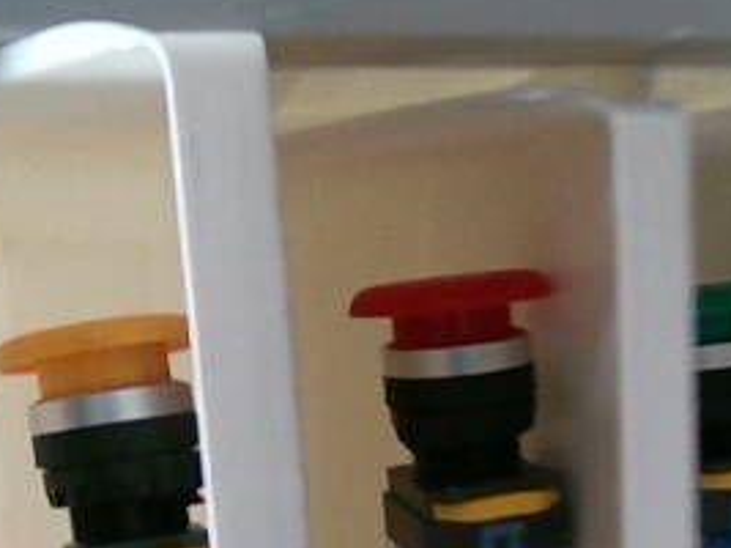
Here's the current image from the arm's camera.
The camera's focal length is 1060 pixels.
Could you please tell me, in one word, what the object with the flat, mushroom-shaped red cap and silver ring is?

Button

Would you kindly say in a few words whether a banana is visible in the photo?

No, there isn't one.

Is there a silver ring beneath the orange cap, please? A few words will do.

Yes, there is.

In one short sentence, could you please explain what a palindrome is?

A palindrome is a word or phrase that reads the same forwards and backwards.

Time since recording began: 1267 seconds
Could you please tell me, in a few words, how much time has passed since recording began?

1267 seconds

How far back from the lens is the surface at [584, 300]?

About 181 millimetres.

